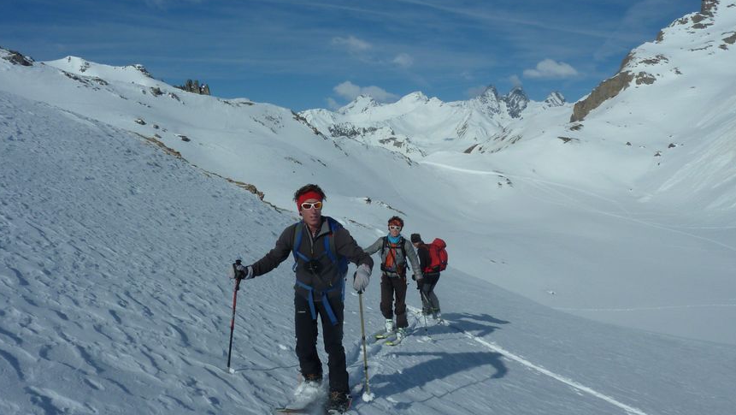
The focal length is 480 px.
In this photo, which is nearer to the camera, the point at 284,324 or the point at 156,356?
the point at 156,356

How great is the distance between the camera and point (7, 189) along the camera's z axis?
9.95 metres

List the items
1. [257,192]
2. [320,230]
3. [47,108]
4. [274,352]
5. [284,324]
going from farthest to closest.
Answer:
[257,192] > [47,108] > [284,324] > [274,352] > [320,230]

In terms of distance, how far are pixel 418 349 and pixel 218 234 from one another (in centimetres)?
781

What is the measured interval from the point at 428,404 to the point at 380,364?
1.47 metres

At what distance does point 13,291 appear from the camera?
6.00 m

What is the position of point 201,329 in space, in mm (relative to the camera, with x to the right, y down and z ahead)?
(-2636, 1933, 7379)

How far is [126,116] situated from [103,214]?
3644cm

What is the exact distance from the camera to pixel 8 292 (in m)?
5.92

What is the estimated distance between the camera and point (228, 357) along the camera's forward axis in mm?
6362

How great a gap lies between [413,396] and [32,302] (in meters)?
5.42

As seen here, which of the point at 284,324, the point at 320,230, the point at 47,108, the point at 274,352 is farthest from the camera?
the point at 47,108

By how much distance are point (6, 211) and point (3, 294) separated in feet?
12.6

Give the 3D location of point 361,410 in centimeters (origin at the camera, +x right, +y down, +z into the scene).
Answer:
(-9, 261, 607)

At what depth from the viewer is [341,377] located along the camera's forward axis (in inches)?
226

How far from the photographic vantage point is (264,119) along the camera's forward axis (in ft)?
197

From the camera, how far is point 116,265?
8.61m

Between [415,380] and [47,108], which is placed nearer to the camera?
[415,380]

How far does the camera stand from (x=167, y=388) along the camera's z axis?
5.15 m

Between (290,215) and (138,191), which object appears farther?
(290,215)

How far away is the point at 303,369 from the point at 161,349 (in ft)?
6.29

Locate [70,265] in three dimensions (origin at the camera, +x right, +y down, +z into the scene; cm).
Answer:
(-491, 96, 765)

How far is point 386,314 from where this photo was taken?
1038 cm
